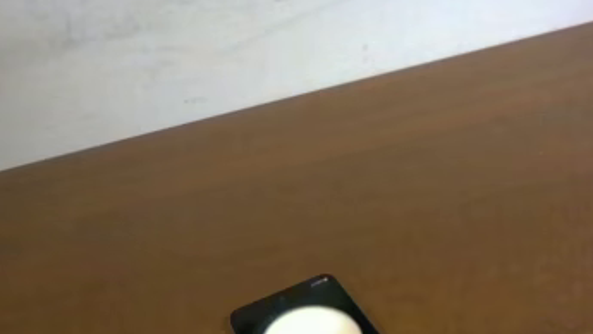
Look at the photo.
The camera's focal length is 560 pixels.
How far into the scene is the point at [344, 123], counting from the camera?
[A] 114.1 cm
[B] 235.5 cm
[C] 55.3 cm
C
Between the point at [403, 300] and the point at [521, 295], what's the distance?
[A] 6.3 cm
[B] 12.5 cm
A
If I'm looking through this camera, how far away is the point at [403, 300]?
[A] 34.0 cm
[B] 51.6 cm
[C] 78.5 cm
A
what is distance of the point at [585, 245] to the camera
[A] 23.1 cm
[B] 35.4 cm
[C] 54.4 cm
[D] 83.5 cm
B
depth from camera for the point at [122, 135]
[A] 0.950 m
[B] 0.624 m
B
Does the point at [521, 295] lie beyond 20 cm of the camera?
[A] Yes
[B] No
A
